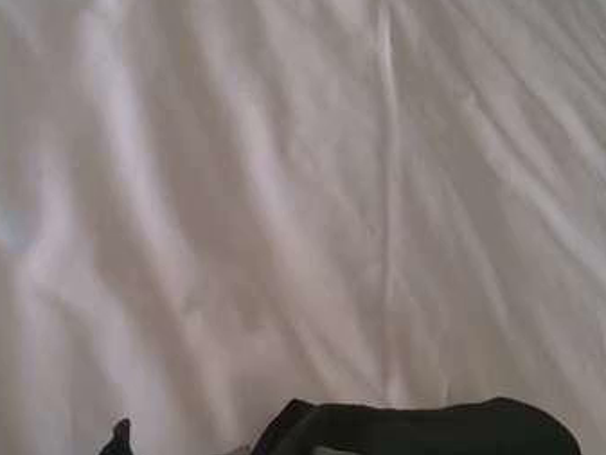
Looking through the camera, the spot at pixel (337, 58) is about 50.8 cm away.
The picture puts the spot at pixel (416, 83) at a depth of 54.4 cm.
The camera's distance to the spot at pixel (603, 112) comes out to 72.1 cm.
A string stretched from the spot at pixel (396, 205) to the spot at pixel (391, 385) would measure 12.4 cm.
The spot at pixel (241, 89) is at a depth of 43.2 cm.
The distance between the lens and the spot at pixel (561, 313) is 46.6 cm.
distance from the spot at pixel (241, 89) to the spot at pixel (337, 58) is roughly 10.2 cm
The spot at pixel (396, 205) lies at roughly 42.7 cm from the camera.
